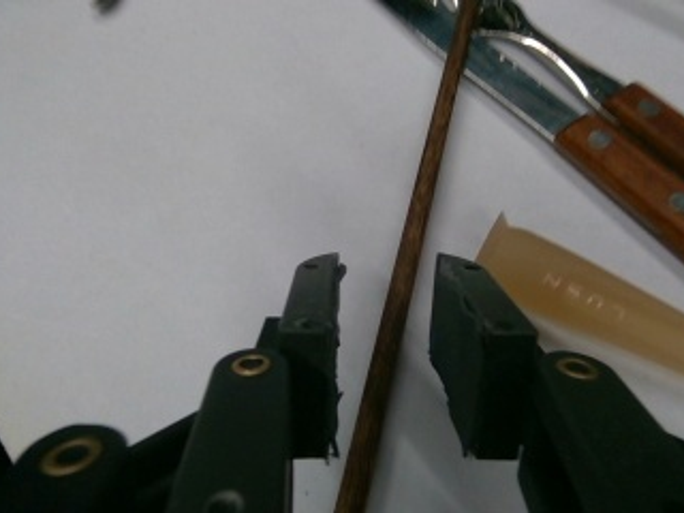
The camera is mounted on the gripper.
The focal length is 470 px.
- Now determine: the point at column 599, row 174 or the point at column 330, row 270, which is farther from the camera?
- the point at column 599, row 174
- Depth reading at the point at column 204, row 193 in inches? Roughly is fine.
- 6 in
- Tell me the distance from the camera to the point at column 454, row 266. (in inches) Roughly is fine.
- 4 in
